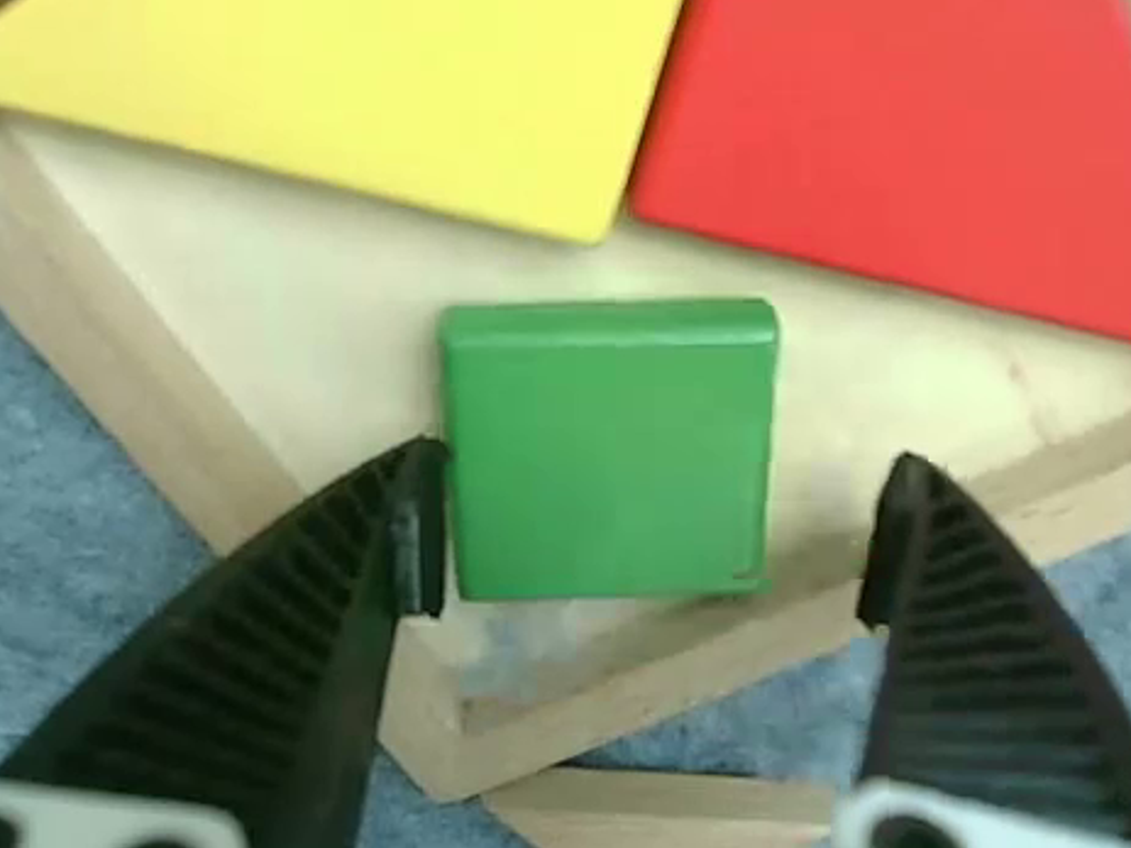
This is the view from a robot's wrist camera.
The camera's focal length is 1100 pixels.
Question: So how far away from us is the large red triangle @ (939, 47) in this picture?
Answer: 4.0 inches

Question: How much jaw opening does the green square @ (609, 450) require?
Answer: 1.3 inches

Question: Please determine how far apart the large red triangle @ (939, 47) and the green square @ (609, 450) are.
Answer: 2.0 inches

